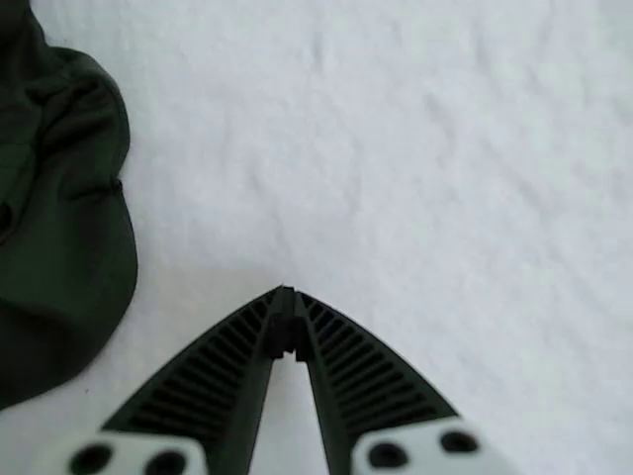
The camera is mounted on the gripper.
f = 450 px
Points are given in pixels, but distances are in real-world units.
Between the spot at column 338, row 47 and the spot at column 49, row 130, the distance is 8.8 cm.
The spot at column 441, row 437 and the spot at column 164, row 266 are 10.0 cm apart.
Given the spot at column 49, row 130 and the spot at column 441, row 437, the farther one from the lens is the spot at column 49, row 130.
